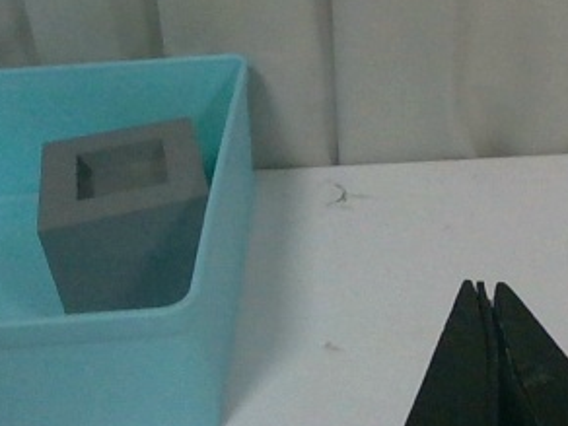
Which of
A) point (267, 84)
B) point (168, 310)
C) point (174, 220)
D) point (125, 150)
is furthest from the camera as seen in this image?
point (267, 84)

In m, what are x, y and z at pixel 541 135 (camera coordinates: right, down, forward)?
(0.193, -0.058, 0.561)

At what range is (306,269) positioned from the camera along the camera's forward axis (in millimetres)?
499

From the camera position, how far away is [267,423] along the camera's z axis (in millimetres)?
414

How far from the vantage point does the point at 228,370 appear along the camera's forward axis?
17.24 inches

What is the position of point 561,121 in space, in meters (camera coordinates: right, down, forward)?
(0.205, -0.067, 0.552)

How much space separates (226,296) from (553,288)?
19.5cm

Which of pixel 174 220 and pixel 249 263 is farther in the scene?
pixel 249 263

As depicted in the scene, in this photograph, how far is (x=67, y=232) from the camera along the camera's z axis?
423 mm

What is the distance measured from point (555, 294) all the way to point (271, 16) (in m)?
0.253

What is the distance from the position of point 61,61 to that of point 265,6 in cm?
14.6

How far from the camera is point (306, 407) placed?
419 millimetres

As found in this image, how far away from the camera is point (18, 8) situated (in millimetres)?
527

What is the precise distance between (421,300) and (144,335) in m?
0.186

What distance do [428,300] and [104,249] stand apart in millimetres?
187

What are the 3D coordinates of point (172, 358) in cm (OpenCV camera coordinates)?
(-4.7, 6.3, 35.7)

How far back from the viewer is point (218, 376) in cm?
40.3

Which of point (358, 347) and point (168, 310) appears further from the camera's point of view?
point (358, 347)

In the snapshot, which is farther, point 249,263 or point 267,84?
point 267,84

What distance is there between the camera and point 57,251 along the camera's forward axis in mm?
429

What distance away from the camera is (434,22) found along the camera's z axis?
48.8 cm

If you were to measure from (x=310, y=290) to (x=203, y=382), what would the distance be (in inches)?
4.87

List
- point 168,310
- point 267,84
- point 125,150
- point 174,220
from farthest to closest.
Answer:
point 267,84, point 125,150, point 174,220, point 168,310
